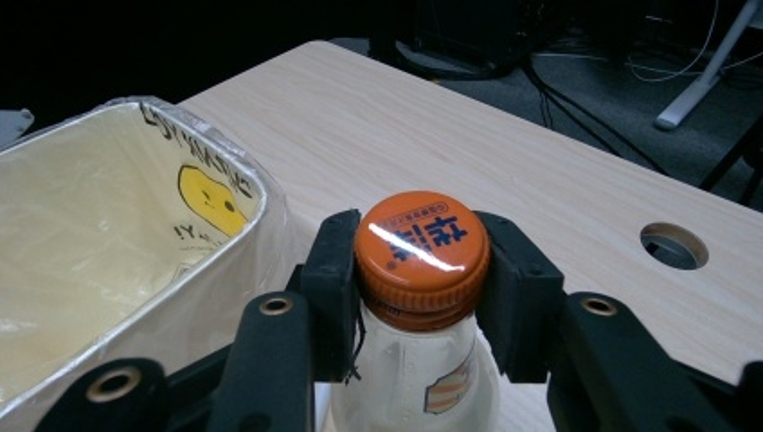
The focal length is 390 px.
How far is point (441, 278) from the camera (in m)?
0.076
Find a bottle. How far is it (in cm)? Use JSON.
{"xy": [421, 387], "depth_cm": 8.9}
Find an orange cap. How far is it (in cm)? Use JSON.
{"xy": [421, 245], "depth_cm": 8.2}
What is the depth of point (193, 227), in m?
0.309
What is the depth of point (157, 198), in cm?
28.7
